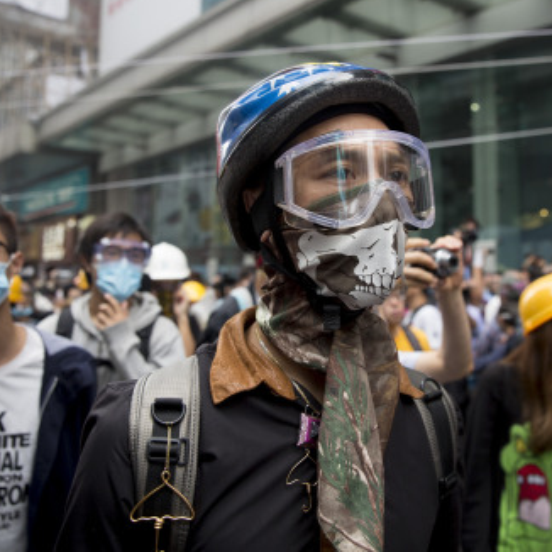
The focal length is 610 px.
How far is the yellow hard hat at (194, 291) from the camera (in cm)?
724.2
